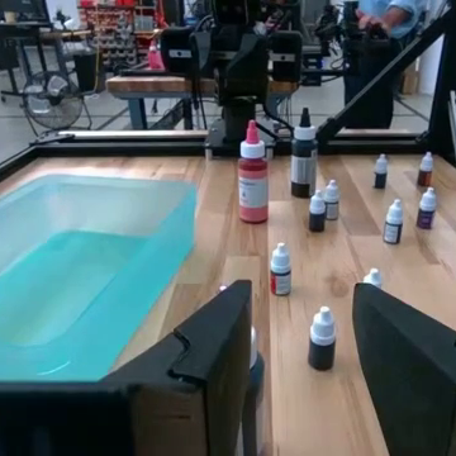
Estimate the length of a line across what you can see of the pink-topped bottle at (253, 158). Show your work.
Real size ~ 11.8 cm
Opposite edges: (253, 120), (253, 222)
Apparent size = 222 - 120 = 102 px
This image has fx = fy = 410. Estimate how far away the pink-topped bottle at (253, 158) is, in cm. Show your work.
Distance from the camera = focal length * real size / apparent size = 410 * 11.8 / 102 = 47.4 cm
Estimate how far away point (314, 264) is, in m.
0.419
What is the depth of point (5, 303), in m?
0.360
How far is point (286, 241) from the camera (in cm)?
46.4
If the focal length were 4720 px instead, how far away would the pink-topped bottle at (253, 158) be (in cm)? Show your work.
Distance from the camera = focal length * real size / apparent size = 4720 * 11.8 / 102 = 546.0 cm
